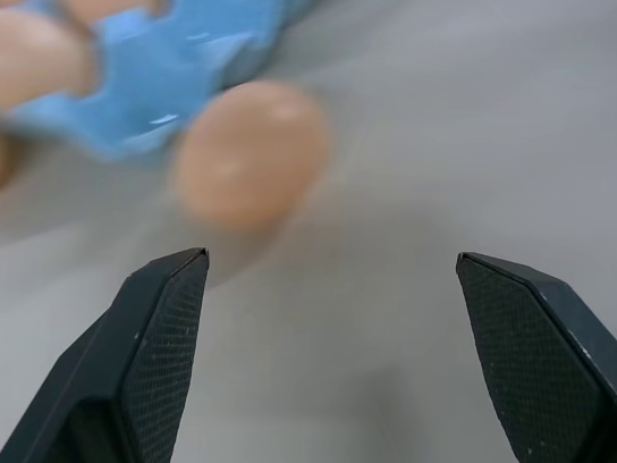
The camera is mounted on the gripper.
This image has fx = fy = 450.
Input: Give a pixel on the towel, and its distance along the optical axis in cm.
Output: I can't spot any towel.
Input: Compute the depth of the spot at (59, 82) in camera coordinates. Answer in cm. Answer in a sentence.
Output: The distance from the camera to the spot at (59, 82) is 15.7cm.
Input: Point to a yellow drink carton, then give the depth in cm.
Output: There isn't a yellow drink carton in this view.
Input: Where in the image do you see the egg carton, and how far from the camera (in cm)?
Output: (134, 77), 16.4cm
